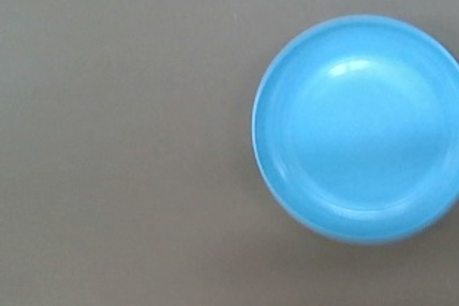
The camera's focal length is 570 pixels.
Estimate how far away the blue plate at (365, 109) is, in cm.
50.7
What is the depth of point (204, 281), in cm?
60.2
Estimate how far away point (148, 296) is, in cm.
62.1
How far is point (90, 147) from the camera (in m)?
0.586
